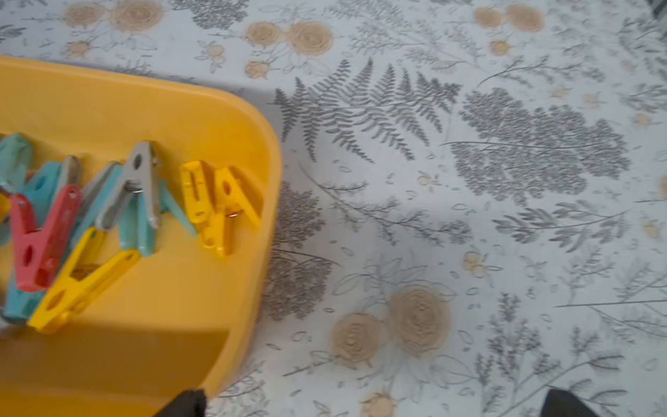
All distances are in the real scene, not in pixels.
(1) how far pixel (431,319) from pixel (206,137)
No need to be exact.
Solution: approx. 0.18 meters
(2) how far away is pixel (604,45) from the camera in this shot
No need to be exact.
Solution: approx. 0.33 meters
(3) Estimate the distance from the camera to pixel (630,253). No need to be exact.
Solution: approx. 0.24 meters
(4) Along the viewing direction, how far away is pixel (96,158)? No need to be exact.
Solution: approx. 0.26 meters
